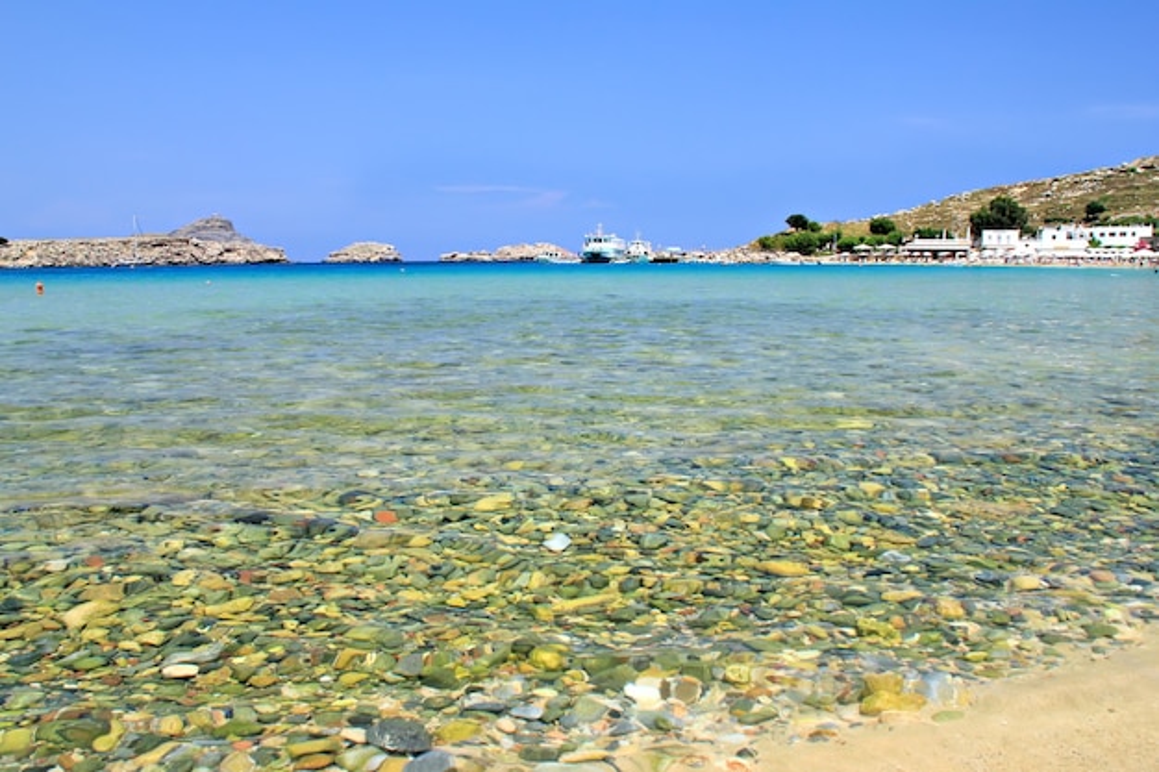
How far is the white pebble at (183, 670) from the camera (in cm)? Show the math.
Edges: (160, 672), (199, 670)
Actual size ~ 19.0 cm
Size in pixels = sqrt((199 - 160)**2 + (672 - 670)**2) = 39 px
Focal length ~ 860 px
Distance from the camera = focal length * actual size / size in pixels = 860 * 19.0 / 39 = 419.0 cm
